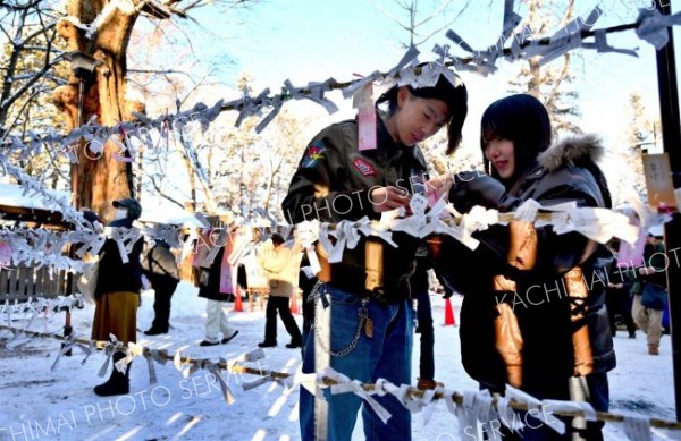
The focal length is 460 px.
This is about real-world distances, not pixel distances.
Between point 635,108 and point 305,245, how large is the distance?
165ft

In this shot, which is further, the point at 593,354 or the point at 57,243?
the point at 57,243

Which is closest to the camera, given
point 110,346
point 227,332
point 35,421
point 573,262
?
point 573,262

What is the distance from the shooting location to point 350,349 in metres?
1.45

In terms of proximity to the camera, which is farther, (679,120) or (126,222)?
(126,222)

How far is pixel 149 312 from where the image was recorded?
9516 millimetres

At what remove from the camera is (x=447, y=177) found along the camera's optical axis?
1.35 meters

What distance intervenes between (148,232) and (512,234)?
1.12m

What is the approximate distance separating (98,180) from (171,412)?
16.9 ft

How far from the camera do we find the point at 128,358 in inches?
64.5

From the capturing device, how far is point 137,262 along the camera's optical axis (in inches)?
162

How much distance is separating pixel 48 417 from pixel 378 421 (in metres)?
2.93

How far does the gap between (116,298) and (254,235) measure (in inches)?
126

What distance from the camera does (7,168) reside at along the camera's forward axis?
2.12 m

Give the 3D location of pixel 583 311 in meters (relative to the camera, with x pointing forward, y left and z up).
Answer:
(1.42, -0.76, -0.28)

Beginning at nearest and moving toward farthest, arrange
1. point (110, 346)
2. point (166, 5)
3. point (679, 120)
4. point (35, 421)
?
point (110, 346)
point (679, 120)
point (35, 421)
point (166, 5)

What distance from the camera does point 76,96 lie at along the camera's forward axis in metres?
7.59

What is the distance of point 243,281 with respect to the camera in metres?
9.20

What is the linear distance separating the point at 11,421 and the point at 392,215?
3.51m

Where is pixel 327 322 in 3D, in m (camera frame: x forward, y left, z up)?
(1.47, 0.04, -0.33)

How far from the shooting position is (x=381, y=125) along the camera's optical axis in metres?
1.60

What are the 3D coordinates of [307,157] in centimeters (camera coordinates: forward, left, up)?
(148, 11, 21)

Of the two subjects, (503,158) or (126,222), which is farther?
(126,222)
